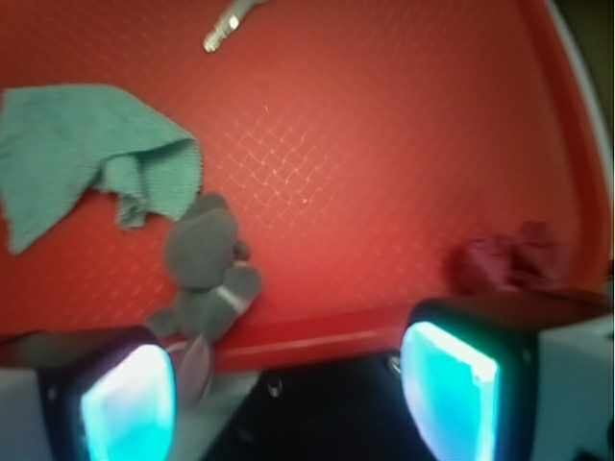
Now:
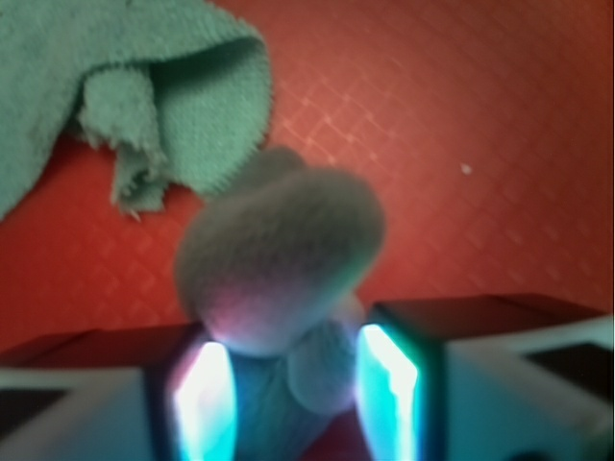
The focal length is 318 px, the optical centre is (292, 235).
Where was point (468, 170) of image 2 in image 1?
[306, 201]
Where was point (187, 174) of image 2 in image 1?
[157, 206]
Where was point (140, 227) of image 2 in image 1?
[130, 236]
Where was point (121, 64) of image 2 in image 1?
[123, 154]
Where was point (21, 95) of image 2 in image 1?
[56, 162]
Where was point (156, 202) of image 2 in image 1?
[140, 222]
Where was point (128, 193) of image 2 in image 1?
[126, 218]
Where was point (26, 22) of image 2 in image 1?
[55, 117]
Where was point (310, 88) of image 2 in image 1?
[222, 160]
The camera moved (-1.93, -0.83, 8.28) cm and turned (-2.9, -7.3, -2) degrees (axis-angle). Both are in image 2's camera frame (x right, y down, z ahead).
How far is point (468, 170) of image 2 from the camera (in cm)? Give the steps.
In image 1: (306, 201)
Lens distortion: small
With the camera's turn undone = (306, 201) rotated by (2.9, 7.3, 2) degrees = (349, 185)
Shift in x = 349 - 468 = -119 px
Pixels from centre = 349 - 292 = 57 px
Depth = (focal length * move right - pixels from centre * move ahead) / shift = (318 * (-1.93) - 57 * 8.28) / (-119) = (-613.74 - 471.96) / (-119) = -1085.7 / (-119) = 9.1 cm
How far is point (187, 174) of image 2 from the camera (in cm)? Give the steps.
In image 1: (157, 206)
Lens distortion: small
With the camera's turn undone = (157, 206) rotated by (2.9, 7.3, 2) degrees = (203, 187)
Shift in x = 203 - 187 = 16 px
Pixels from centre = 203 - 292 = -89 px
Depth = (focal length * move right - pixels from centre * move ahead) / shift = (318 * (-1.93) - (-89) * 8.28) / 16 = (-613.74 - (-736.92)) / 16 = 123.18 / 16 = 7.7 cm
